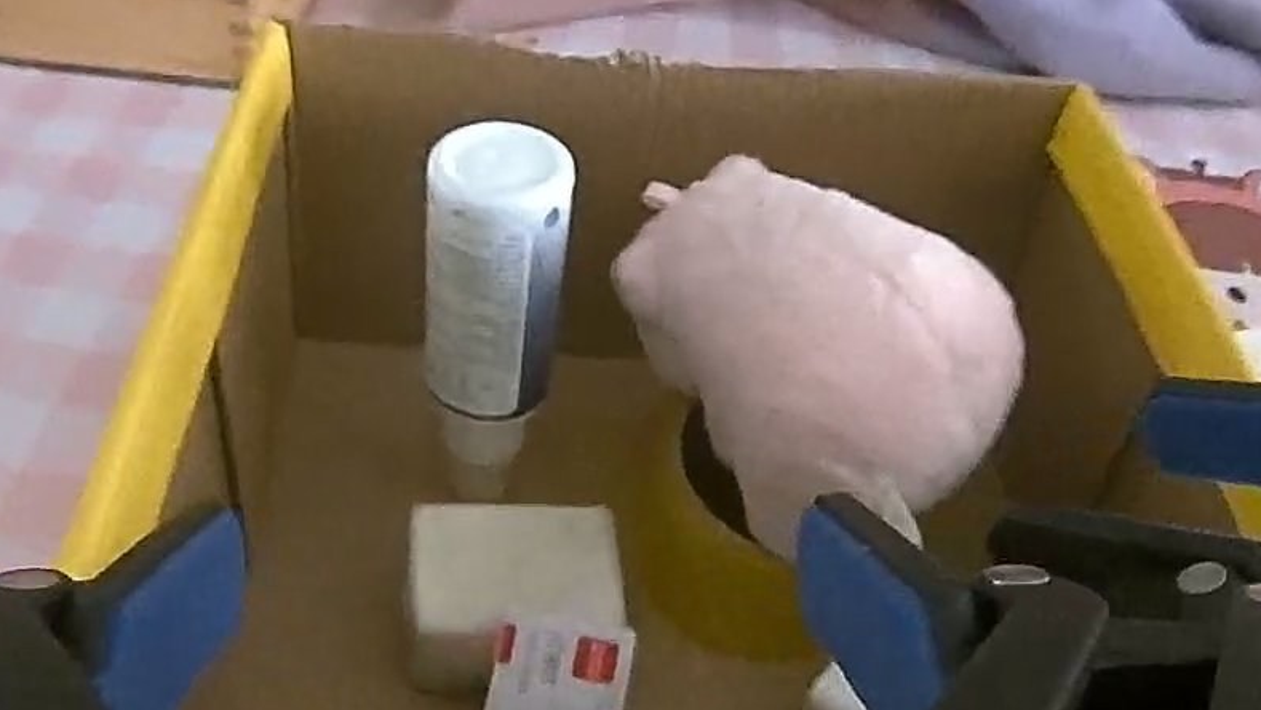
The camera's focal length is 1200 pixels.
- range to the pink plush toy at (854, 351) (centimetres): 25
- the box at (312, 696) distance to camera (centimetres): 28
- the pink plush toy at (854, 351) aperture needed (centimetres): 7
